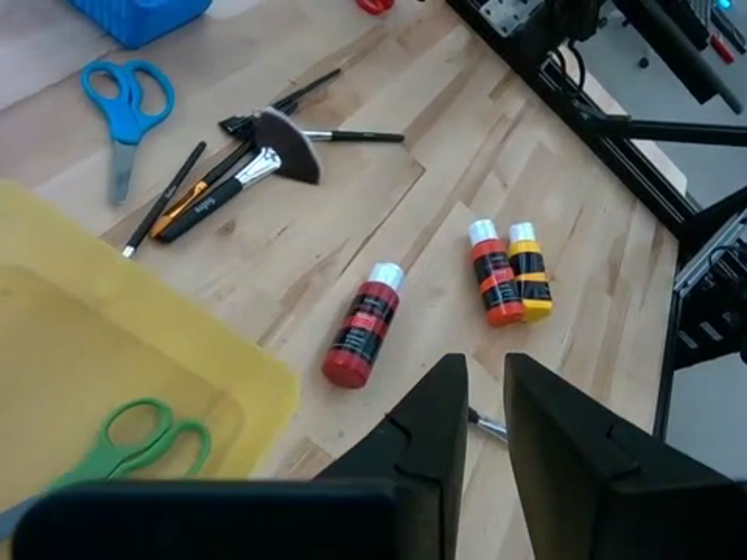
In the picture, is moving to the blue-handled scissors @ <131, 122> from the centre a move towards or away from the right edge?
Away from

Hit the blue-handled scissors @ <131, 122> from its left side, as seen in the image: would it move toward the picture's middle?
Yes

